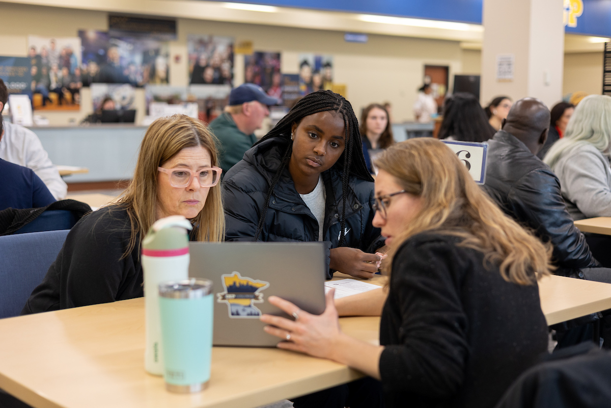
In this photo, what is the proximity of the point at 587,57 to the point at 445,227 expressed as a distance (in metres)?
17.2

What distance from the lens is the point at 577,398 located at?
0.80 m

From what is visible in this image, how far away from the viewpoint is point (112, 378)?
3.85ft

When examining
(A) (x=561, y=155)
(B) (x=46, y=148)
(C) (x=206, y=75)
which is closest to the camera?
(A) (x=561, y=155)

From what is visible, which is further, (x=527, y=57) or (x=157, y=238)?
(x=527, y=57)

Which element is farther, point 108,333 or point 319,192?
point 319,192

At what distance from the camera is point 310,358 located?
4.24 feet

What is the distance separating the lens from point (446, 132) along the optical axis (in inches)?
201

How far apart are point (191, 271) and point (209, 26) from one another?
10.8 m

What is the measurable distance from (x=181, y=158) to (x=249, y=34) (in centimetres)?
1066

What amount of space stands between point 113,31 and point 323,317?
10255mm

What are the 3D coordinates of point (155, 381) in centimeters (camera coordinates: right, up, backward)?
(-28, -34, -116)

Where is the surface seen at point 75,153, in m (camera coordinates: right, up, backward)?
(-3.18, 0.70, -8.41)

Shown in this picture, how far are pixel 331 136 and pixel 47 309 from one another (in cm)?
108

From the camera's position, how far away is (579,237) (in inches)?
103

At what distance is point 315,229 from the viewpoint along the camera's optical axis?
2189mm

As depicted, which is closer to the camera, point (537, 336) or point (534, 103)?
point (537, 336)

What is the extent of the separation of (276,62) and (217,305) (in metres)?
11.5

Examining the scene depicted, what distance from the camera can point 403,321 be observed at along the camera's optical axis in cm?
122

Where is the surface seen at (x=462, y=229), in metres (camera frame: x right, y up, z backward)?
(0.32, -0.05, -1.25)

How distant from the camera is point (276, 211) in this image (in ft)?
7.05

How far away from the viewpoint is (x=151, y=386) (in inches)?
44.6

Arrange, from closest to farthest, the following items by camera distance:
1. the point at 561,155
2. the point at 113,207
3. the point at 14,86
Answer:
the point at 113,207, the point at 561,155, the point at 14,86
